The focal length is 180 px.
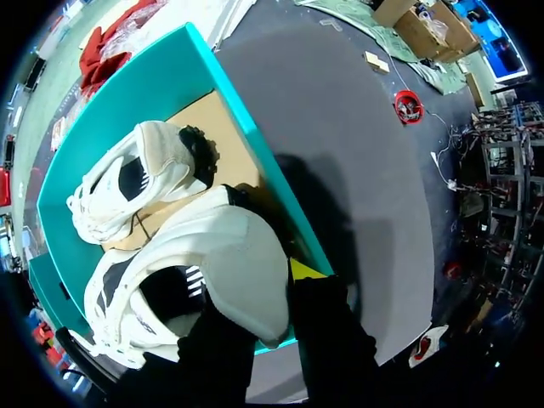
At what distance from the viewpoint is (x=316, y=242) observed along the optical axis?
115mm

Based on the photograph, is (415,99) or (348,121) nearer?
(348,121)

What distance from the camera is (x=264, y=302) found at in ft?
0.224

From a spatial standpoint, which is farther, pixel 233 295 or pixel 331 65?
pixel 331 65

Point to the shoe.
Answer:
(239, 255)

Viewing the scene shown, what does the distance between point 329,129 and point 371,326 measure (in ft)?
1.416

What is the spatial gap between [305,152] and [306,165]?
1.8 cm

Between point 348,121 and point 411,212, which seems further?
point 411,212

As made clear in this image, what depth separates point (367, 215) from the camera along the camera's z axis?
26.5 cm

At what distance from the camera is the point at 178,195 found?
8.31 inches

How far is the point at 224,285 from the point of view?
63 millimetres

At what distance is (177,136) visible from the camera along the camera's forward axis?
139 millimetres

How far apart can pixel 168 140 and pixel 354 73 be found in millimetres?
313

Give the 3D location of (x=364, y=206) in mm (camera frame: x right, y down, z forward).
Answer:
(140, 16, 264)

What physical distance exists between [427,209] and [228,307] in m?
0.412

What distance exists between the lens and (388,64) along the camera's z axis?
107.1 centimetres

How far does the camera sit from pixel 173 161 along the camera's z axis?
140mm

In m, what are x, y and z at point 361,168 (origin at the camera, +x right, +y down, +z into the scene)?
(0.134, -0.043, 0.259)
